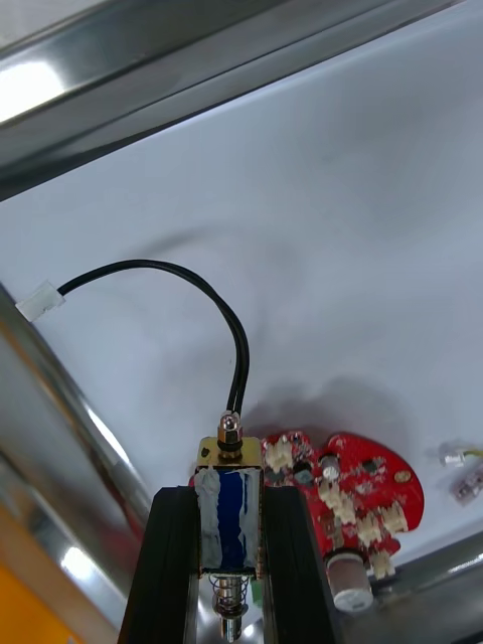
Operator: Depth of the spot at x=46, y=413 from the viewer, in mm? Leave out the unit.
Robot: 121
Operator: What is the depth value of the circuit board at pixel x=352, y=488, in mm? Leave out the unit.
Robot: 149
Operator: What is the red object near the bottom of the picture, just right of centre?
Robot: It is a circuit board with electronic parts on it.
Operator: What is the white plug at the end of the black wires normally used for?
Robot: Making an electrical connection.
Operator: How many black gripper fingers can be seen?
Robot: There are two black gripper fingers.
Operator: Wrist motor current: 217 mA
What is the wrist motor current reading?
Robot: The wrist motor current is 217 mA.
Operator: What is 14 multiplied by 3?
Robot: 14 multiplied by 3 is 42.
